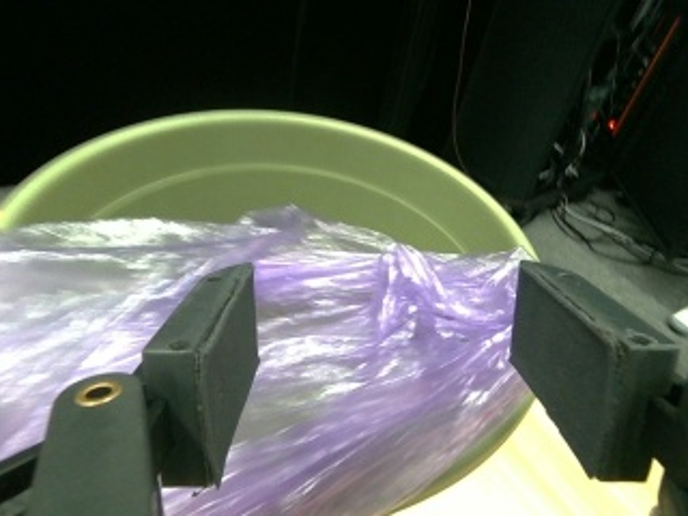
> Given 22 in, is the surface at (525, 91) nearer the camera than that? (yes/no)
no
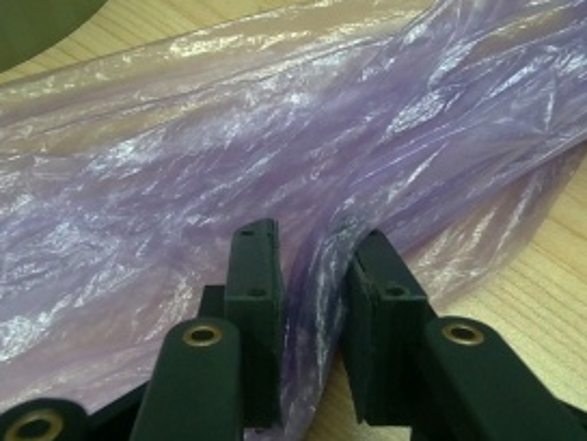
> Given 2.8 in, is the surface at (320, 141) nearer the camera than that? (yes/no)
no
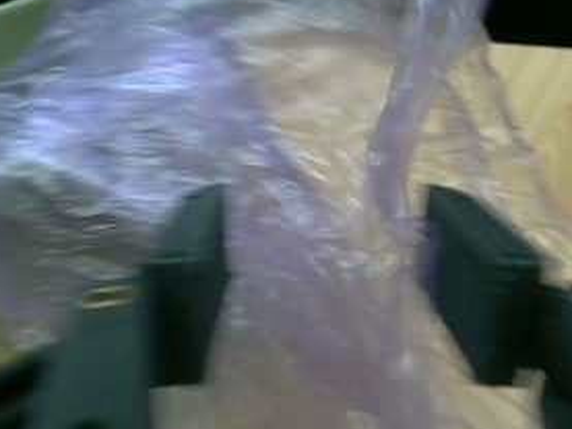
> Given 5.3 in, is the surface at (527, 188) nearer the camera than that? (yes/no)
no
